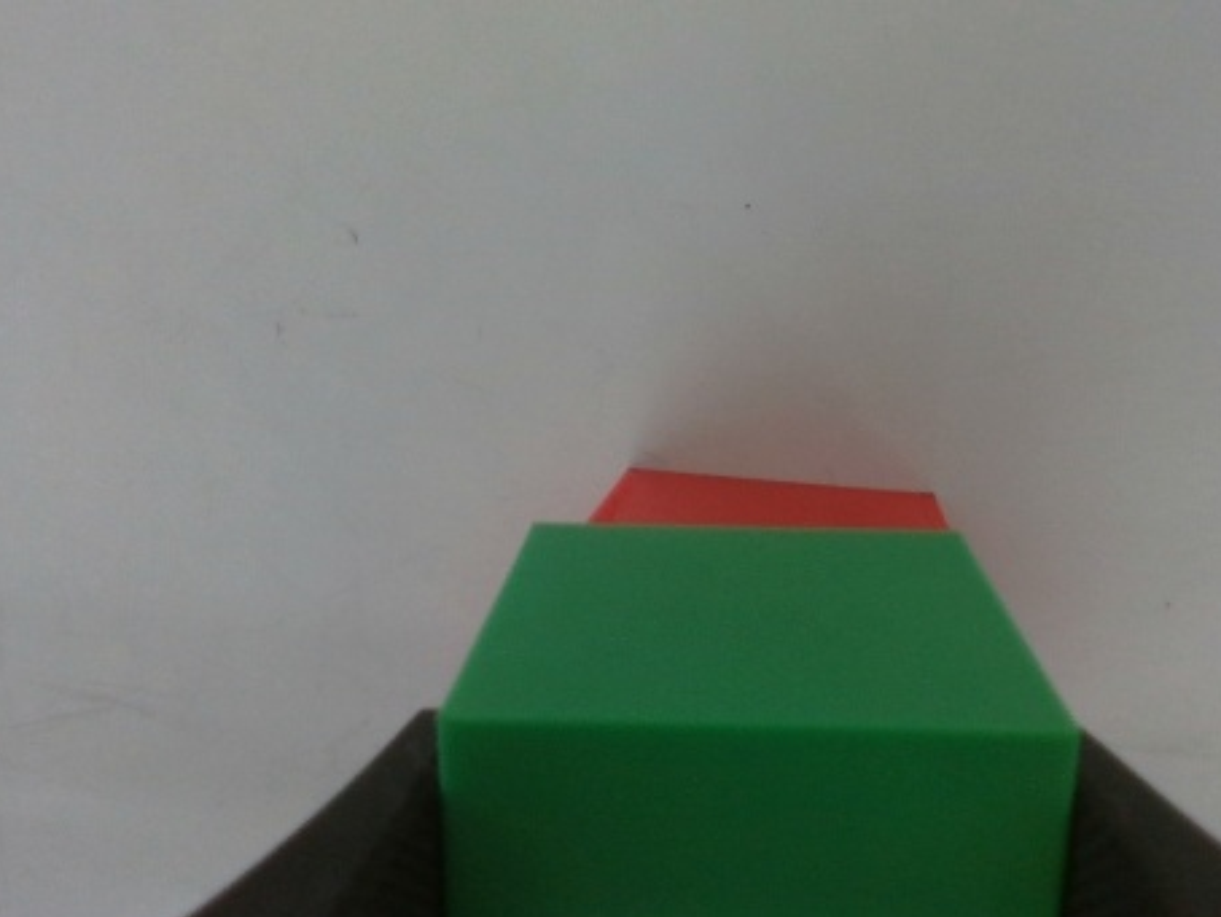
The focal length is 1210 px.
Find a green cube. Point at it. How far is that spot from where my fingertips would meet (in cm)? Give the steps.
Where the fingertips would meet: at (743, 805), depth ≈ 11.9 cm
Green cube: at (757, 727), depth ≈ 10.3 cm
Forward = object depth - fingertip depth = 10.3 - 11.9 = -1.6 cm
Right of the fingertips ≈ 0.0 cm
Down from the fingertips ≈ -1.1 cm
Total distance = sqrt(forward^2 + right^2 + down^2) = sqrt((-1.6)^2 + 0.0^2 + (-1.1)^2) = 1.9 cm
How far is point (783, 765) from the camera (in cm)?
10.3
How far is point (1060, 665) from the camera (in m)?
0.20
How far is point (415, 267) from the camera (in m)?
0.19
